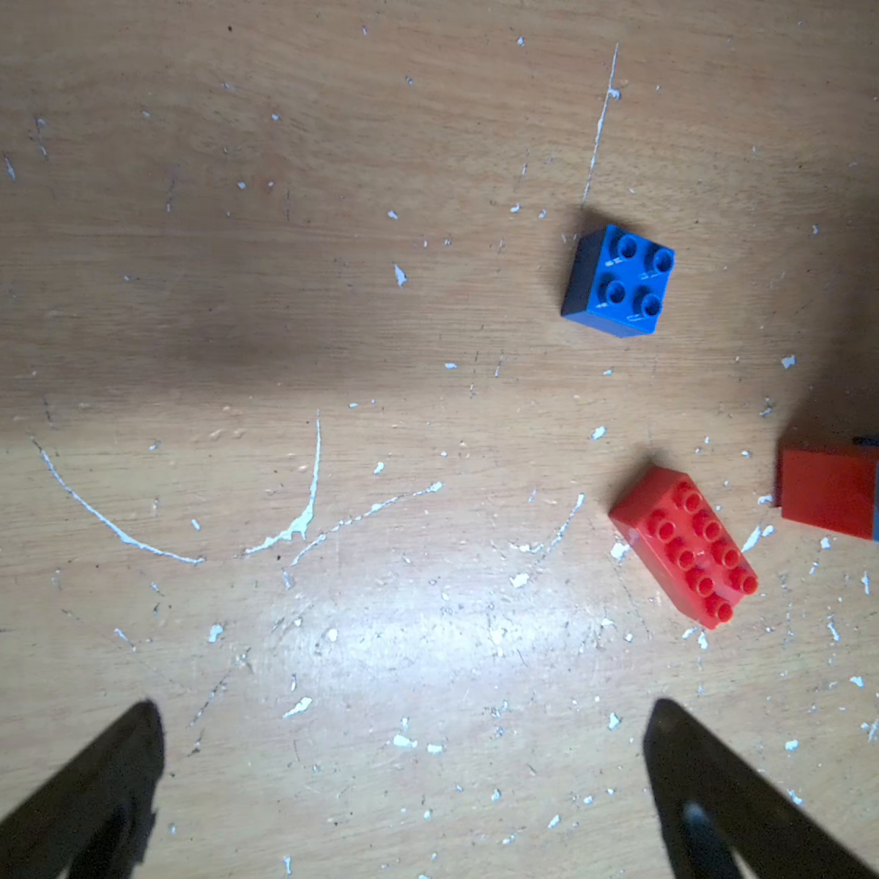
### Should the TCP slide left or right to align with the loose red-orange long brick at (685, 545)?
right

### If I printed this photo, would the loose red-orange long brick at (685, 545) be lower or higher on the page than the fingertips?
higher

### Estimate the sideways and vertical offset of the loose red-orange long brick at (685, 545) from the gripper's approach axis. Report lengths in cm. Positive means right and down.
12.9, 4.5

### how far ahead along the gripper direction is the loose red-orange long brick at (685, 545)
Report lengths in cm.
10.7

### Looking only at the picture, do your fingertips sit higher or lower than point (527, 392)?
lower

